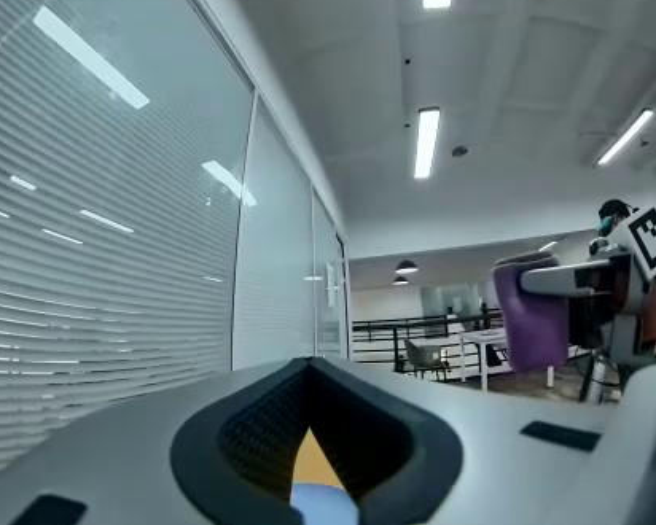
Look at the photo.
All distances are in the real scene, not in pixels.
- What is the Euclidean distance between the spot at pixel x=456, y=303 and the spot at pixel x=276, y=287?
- 5.69 m
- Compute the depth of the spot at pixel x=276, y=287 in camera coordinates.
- 1.26 m
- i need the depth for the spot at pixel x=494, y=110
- 2.79 m
